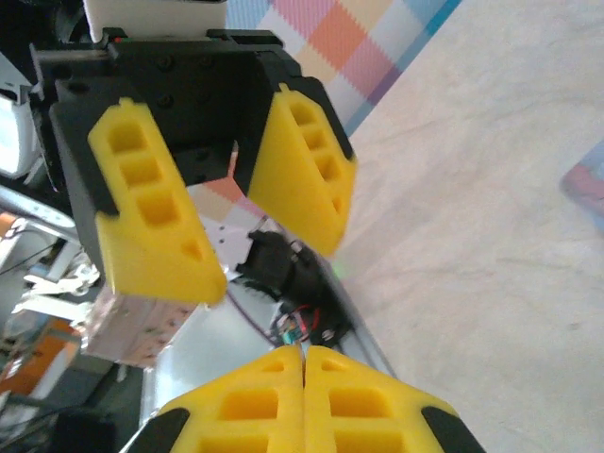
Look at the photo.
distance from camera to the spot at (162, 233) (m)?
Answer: around 0.100 m
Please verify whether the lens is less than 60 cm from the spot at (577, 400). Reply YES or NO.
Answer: YES
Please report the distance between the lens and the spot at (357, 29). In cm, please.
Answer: around 70.9 cm
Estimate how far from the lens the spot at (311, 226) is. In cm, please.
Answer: around 14.4 cm
